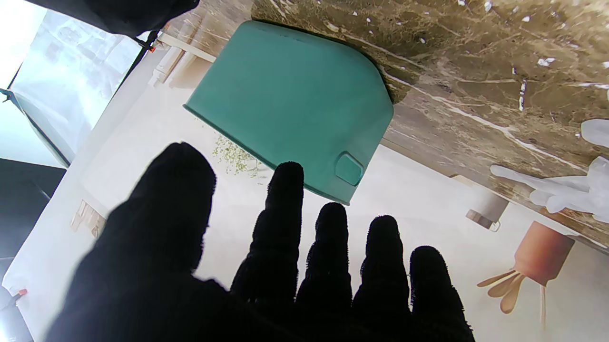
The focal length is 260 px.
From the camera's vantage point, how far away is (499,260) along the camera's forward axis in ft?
1.65

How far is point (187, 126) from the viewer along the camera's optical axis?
857 millimetres

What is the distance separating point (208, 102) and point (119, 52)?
167.0 cm

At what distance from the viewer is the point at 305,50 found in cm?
27.3

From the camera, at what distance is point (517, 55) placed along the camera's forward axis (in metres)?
0.16

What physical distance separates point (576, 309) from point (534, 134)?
0.43m

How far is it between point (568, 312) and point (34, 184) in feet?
10.68

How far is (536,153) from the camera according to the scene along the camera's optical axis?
0.26 meters

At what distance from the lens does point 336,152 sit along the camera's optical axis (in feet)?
0.87

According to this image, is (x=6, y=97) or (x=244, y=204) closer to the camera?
(x=244, y=204)

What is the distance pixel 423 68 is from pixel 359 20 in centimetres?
7.2

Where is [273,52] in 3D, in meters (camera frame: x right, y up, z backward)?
(-0.039, 0.137, -0.290)

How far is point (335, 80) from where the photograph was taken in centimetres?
25.5

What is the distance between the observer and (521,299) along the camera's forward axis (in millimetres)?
473

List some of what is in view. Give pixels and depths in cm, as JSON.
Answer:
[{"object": "flat glove", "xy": [556, 190], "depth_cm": 30.5}]

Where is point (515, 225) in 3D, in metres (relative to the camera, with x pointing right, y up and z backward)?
(0.412, -0.100, -0.513)

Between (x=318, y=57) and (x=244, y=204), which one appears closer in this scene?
(x=318, y=57)

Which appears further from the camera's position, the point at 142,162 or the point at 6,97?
the point at 6,97
